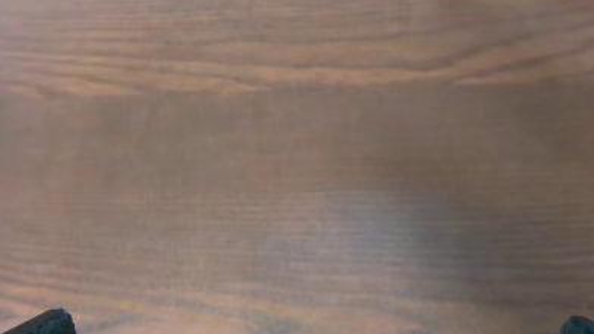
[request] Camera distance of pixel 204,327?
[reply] 31.1 cm
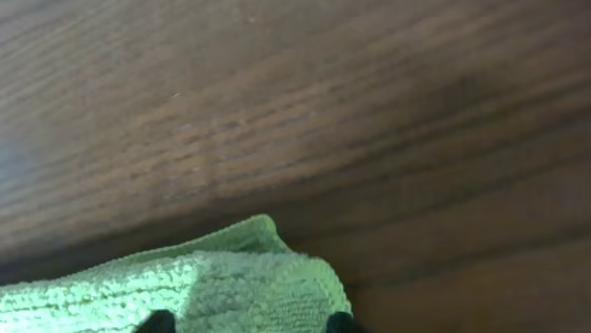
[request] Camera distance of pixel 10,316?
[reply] 13.8 cm
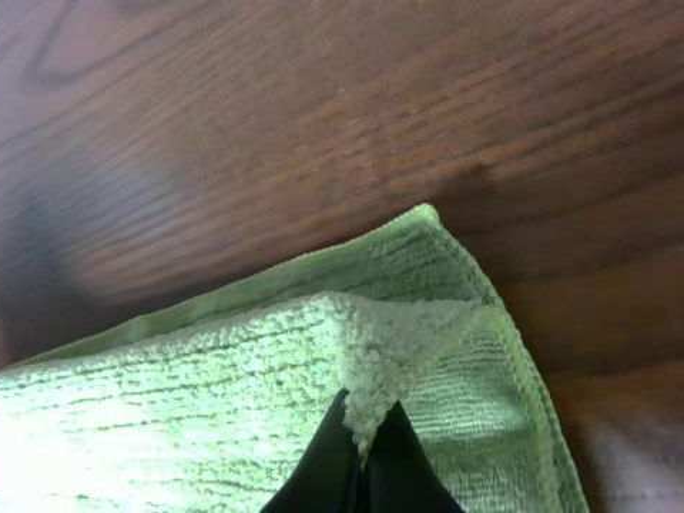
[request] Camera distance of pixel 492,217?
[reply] 13.0 cm
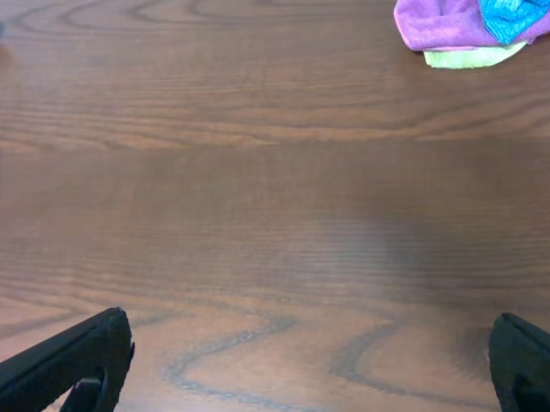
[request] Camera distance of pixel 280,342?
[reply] 29.9 cm
